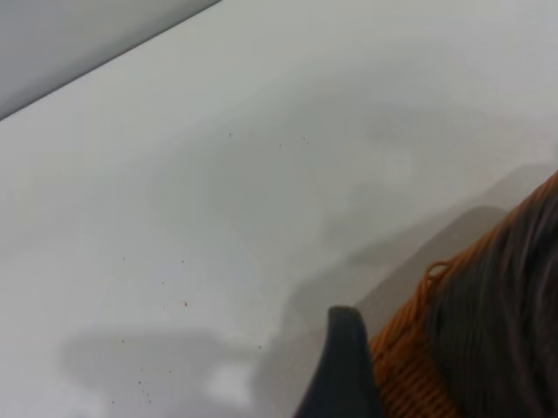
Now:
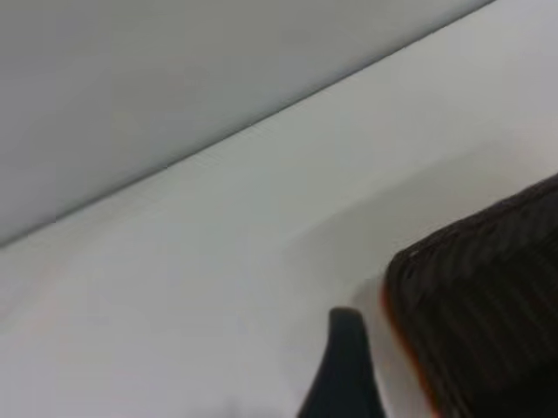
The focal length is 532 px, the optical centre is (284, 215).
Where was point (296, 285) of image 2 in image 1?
[188, 341]
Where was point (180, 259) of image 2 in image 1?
out of view
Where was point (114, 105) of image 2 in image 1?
out of view
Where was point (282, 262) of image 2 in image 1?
[159, 305]
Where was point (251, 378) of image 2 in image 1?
out of view
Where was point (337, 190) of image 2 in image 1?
[241, 174]
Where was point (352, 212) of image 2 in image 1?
[267, 208]
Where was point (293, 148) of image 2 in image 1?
[162, 108]
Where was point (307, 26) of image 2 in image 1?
out of view
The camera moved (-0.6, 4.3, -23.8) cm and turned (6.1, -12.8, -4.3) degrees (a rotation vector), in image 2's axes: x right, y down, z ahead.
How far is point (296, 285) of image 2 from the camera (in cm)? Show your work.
Match in image 1: (188, 341)
Lens distortion: small
Without the rotation = (188, 341) rotated by (-6.1, 12.8, 4.3) degrees = (295, 397)
Parallax in y = 397 - 285 = 112 px
Pixels from centre = 397 - 215 = 182 px
Depth = (focal length * move down - pixels from centre * move ahead) / parallax = (532 * 4.3 - 182 * (-23.8)) / 112 = (2287.6 - (-4331.6)) / 112 = 6619.2 / 112 = 59.1 cm
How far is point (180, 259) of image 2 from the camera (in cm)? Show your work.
Match in image 1: out of view, so can't triangulate
Estimated depth ≈ 60.7 cm
